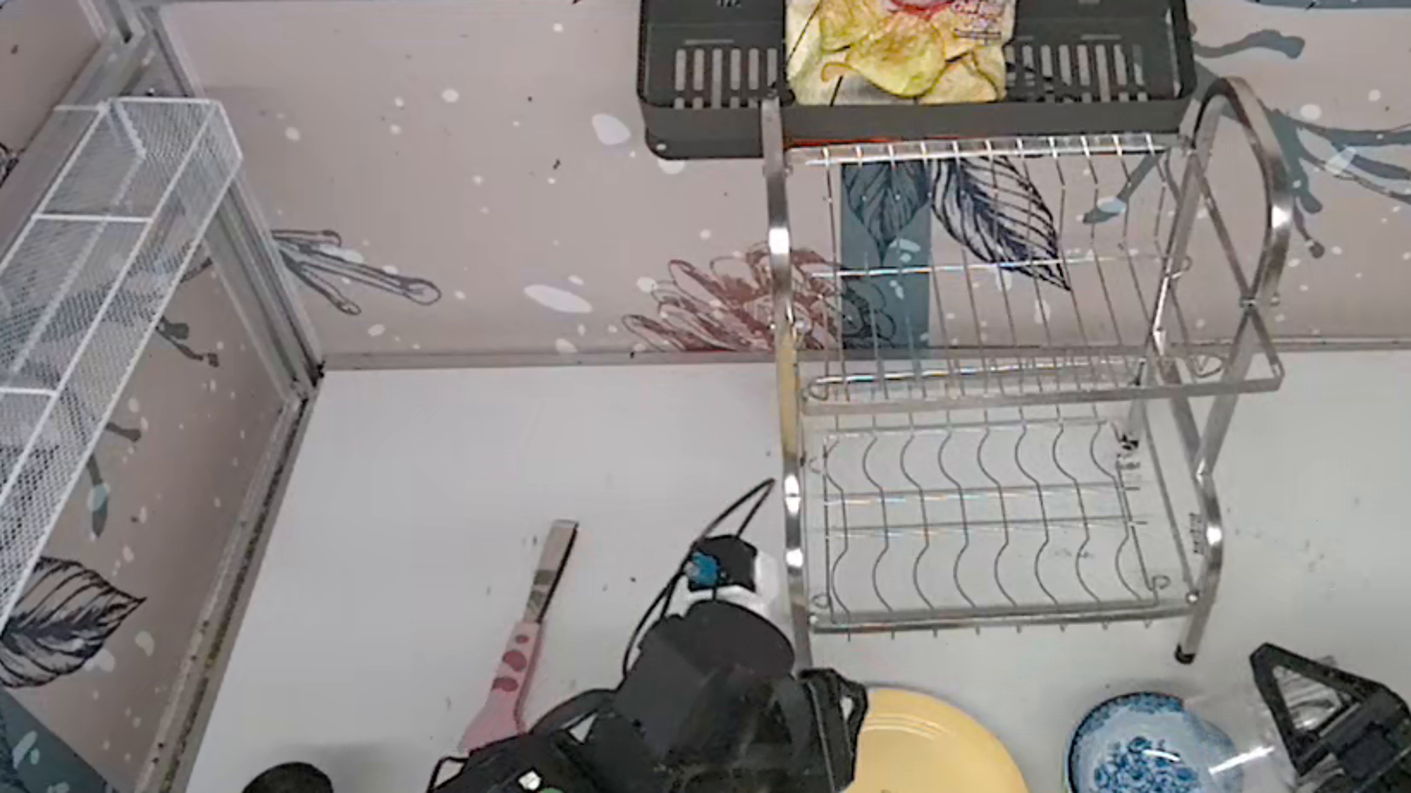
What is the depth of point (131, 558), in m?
0.999
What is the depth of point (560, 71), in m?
1.029
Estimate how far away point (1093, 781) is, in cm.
88.6
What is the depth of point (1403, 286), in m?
1.218
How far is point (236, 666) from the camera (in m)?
1.032
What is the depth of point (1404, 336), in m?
1.289
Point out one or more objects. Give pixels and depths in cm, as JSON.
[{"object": "white wire mesh basket", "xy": [14, 365], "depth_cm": 80.3}, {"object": "chrome two-tier dish rack", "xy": [1016, 413], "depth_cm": 111.9}, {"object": "pink spotted handle knife", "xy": [561, 534], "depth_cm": 107.9}]
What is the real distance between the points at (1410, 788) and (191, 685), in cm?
94.4
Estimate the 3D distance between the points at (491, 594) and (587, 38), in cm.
46.8
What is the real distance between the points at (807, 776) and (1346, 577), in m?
0.610
